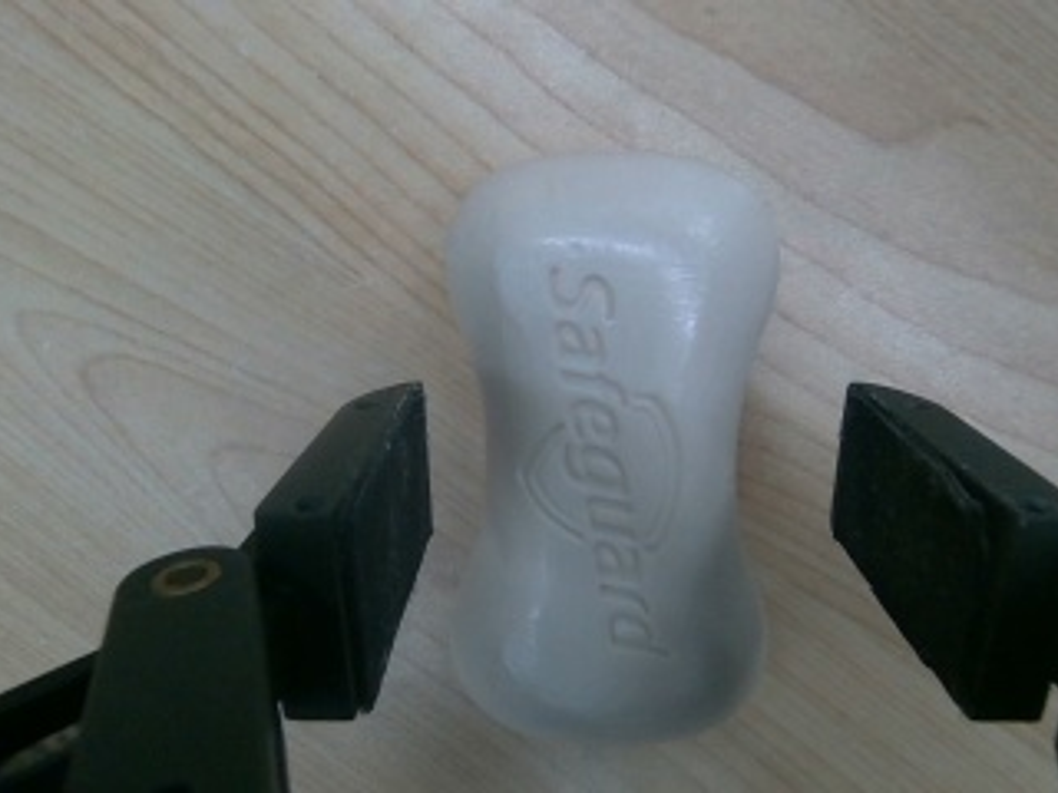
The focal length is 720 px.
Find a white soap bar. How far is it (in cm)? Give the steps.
Location: (610, 249)
Opposite edges: (611, 156), (611, 738)
Apparent size = 738 - 156 = 582 px
Real size ≈ 7.0 cm
Depth = focal length × real size / apparent size = 720 × 7.0 / 582 = 8.7 cm
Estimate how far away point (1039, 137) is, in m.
0.12
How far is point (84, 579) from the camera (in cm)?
14.0
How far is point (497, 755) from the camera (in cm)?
13.9
